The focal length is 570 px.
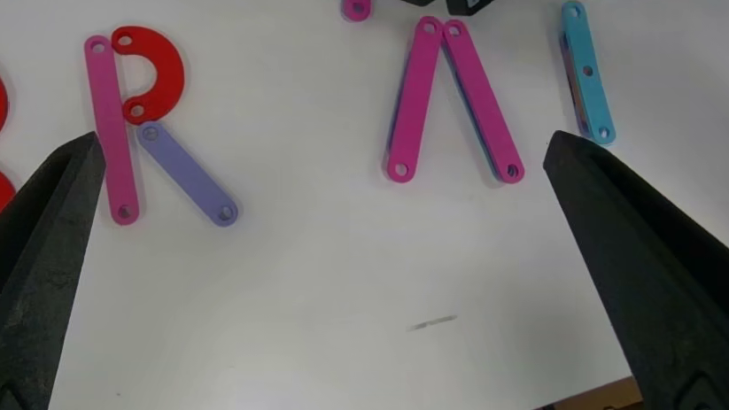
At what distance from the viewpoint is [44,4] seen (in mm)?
356

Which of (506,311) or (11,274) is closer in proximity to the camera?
(11,274)

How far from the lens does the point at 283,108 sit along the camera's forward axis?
0.396 metres

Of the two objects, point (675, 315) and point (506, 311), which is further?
point (506, 311)

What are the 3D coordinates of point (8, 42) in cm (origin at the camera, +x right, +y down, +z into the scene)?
(-23.5, -10.8, 34.4)

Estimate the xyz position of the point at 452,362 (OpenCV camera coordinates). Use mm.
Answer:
(57, 106, 402)

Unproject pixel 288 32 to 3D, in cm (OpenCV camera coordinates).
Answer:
(-5.6, -12.6, 40.8)

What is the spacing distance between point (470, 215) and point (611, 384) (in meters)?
0.156

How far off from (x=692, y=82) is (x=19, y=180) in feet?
1.735

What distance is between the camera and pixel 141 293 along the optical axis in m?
0.345

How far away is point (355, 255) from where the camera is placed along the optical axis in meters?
0.394

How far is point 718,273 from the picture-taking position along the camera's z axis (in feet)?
0.303

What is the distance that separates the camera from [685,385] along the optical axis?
9.1cm

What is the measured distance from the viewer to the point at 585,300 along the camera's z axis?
1.452 feet

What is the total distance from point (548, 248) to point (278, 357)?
213mm

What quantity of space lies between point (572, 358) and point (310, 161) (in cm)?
23.1

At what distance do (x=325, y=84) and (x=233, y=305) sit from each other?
168mm

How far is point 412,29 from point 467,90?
6.3 centimetres

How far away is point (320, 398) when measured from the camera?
1.213 feet

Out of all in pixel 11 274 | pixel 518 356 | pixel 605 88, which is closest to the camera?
pixel 11 274

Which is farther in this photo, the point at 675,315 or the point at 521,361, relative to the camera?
the point at 521,361

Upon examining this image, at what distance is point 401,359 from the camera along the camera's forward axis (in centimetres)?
39.1

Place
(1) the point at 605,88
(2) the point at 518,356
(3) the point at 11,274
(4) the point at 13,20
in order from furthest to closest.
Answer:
(1) the point at 605,88 → (2) the point at 518,356 → (4) the point at 13,20 → (3) the point at 11,274
